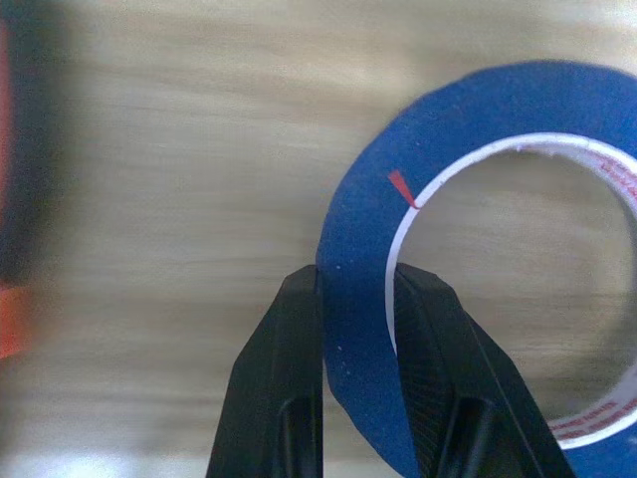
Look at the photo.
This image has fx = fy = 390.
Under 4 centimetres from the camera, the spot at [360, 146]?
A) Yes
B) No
B) No
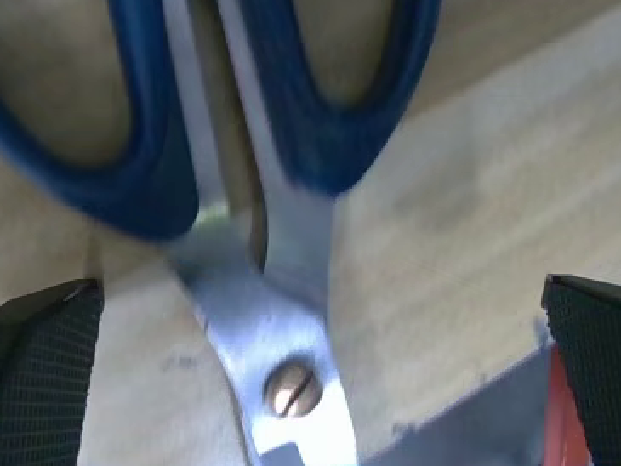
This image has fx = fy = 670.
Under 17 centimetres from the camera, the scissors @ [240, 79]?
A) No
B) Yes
B) Yes
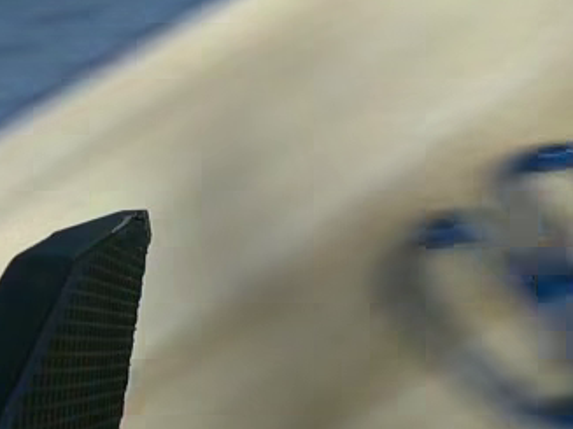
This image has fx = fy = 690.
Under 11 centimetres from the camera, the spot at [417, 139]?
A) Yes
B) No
B) No
